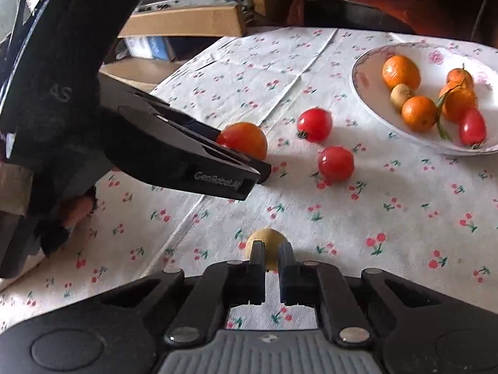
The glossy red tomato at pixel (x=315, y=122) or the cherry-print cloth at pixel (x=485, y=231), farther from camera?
Of the glossy red tomato at pixel (x=315, y=122) and the cherry-print cloth at pixel (x=485, y=231), the one sitting further away is the glossy red tomato.
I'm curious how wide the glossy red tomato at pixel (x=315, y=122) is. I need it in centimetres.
The width of the glossy red tomato at pixel (x=315, y=122) is 3.0 centimetres.
